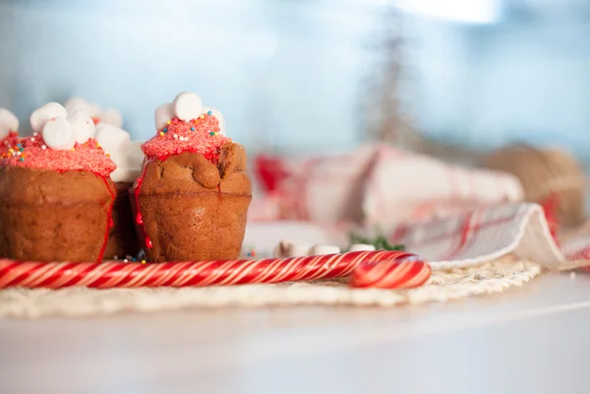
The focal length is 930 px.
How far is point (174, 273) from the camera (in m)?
0.404
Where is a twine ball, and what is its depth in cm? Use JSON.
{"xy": [545, 177], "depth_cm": 86.9}
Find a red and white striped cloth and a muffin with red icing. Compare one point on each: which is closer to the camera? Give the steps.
Red and white striped cloth: at (411, 208), depth ≈ 76.1 cm
Muffin with red icing: at (192, 185), depth ≈ 43.3 cm
Depths: 43.3 < 76.1
Closer to the camera: muffin with red icing
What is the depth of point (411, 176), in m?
0.760
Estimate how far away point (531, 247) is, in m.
0.525
